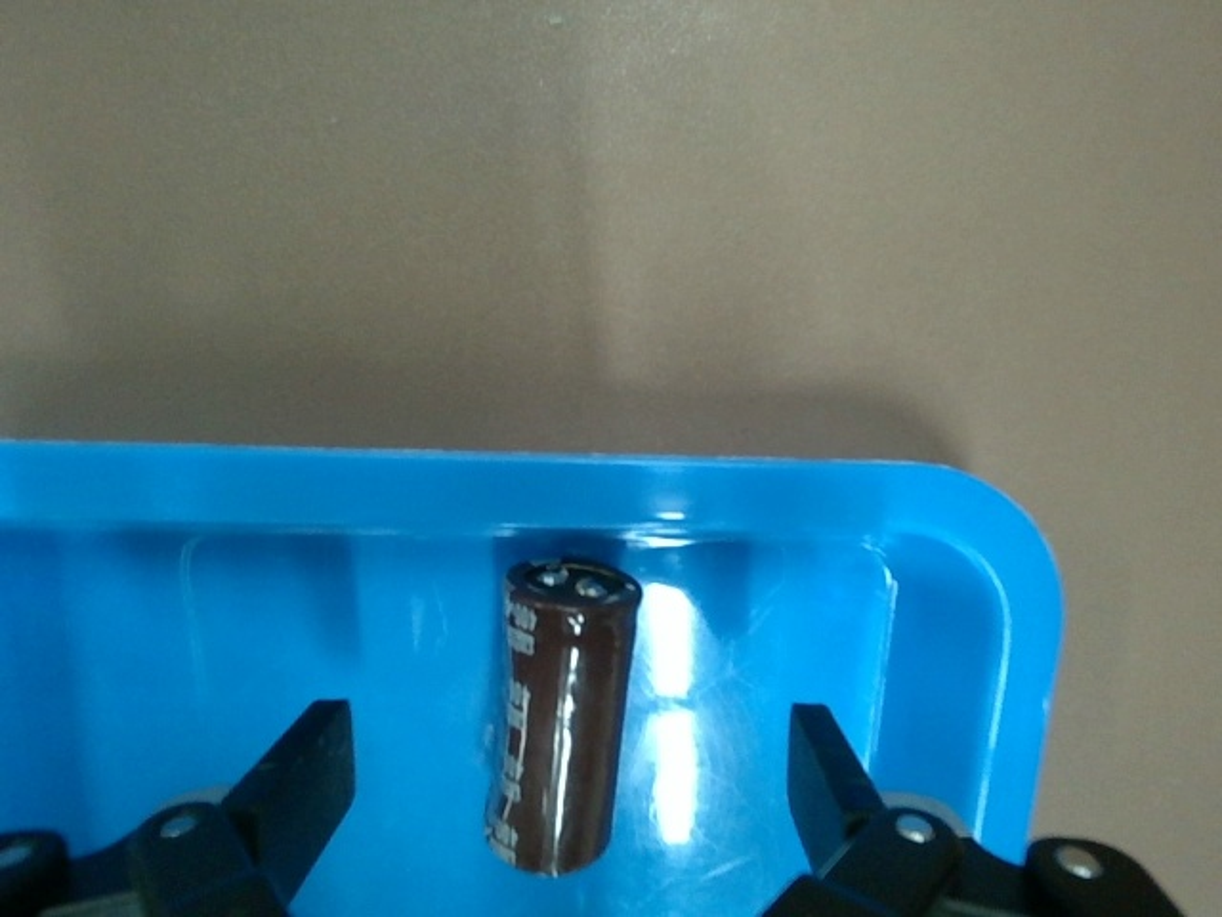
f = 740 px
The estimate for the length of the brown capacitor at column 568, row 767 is 6.7 centimeters.
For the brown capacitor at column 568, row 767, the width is 2.4 centimeters.
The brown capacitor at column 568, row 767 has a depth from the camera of 15.1 centimeters.
